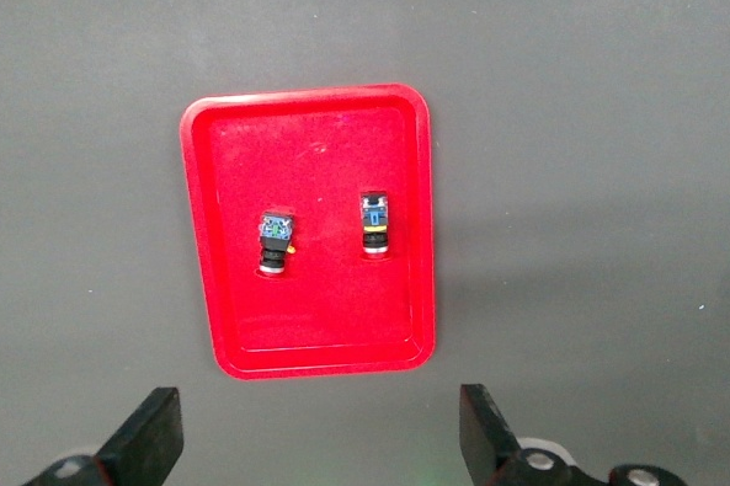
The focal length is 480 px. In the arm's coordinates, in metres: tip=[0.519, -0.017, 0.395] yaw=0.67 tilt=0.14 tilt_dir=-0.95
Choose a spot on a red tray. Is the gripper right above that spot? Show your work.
Red tray: at (324, 145)
Spot straight below the gripper: (345, 213)
Gap right in the picture: about -0.023 m
Gap up in the picture: about 0.078 m
Picture right, in the arm's axes = (cos(yaw), sin(yaw)) = (cos(0.67), sin(0.67)) = (0.784, 0.621)
Picture up, in the arm's axes = (-sin(yaw), cos(yaw)) = (-0.621, 0.784)
Move = gap right * picture right + gap up * picture up = -0.023 * (0.784, 0.621) + 0.078 * (-0.621, 0.784) = (-0.066, 0.047) m
Goal = tip + move = (0.519, -0.017) + (-0.066, 0.047) = (0.453, 0.030) m
Distance to move = sqrt((-0.066)^2 + 0.047^2) = 0.081 m
Lined up (within 0.02 m)? 0.081 >= 0.02, so no
